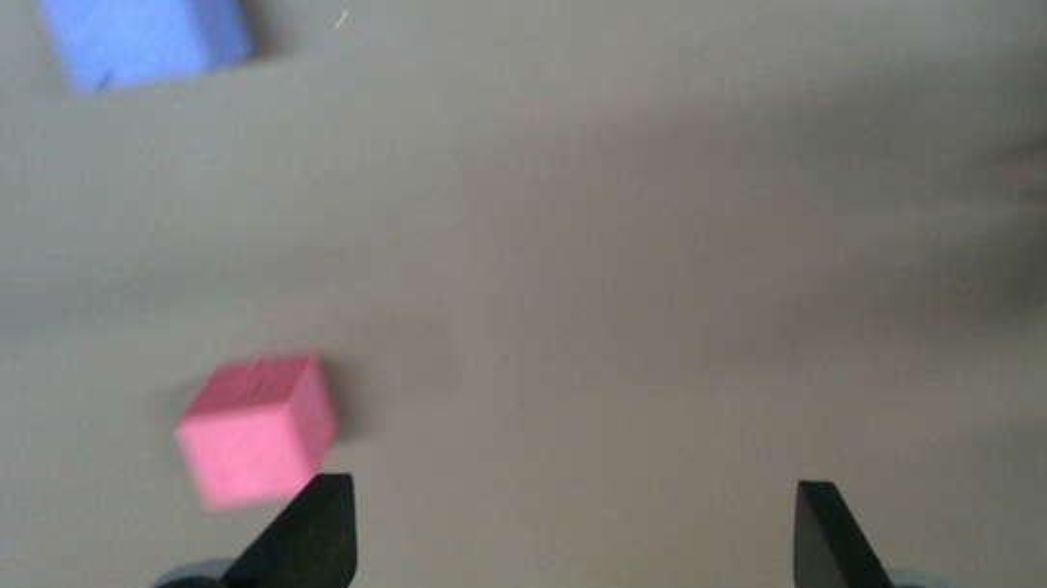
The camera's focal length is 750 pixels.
**Question:** With y measured upward from the image's bottom edge, is the y of the pinkish-red cube at x=257, y=430 less than the y of the purple-blue cube at x=141, y=8?
**Answer:** yes

**Question:** Should a planner that only sees the left half of the picture be able to grasp the purple-blue cube at x=141, y=8?
**Answer:** yes

**Question:** Would a gripper nudging the purple-blue cube at x=141, y=8 straight to the image's closest side edge push it right or left?
**Answer:** left

**Question:** In a per-half count of items, which half's total, right or left, does the pinkish-red cube at x=257, y=430 add to?
**Answer:** left

**Question:** If the robot collected items in top-down order as shown in the photo, which of the pinkish-red cube at x=257, y=430 or the purple-blue cube at x=141, y=8 would be collected later?
**Answer:** the pinkish-red cube

